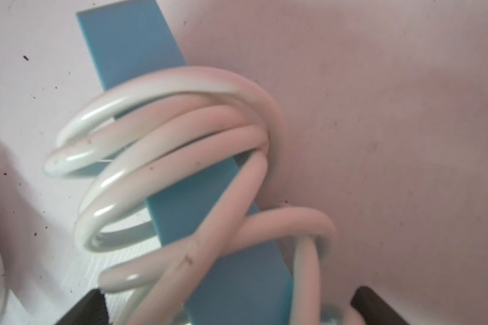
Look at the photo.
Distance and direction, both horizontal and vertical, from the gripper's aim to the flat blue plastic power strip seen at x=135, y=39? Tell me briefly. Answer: Move 0.035 m to the left and 0.074 m up.
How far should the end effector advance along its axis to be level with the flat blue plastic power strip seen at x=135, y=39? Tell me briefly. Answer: I'd say 0.045 m.
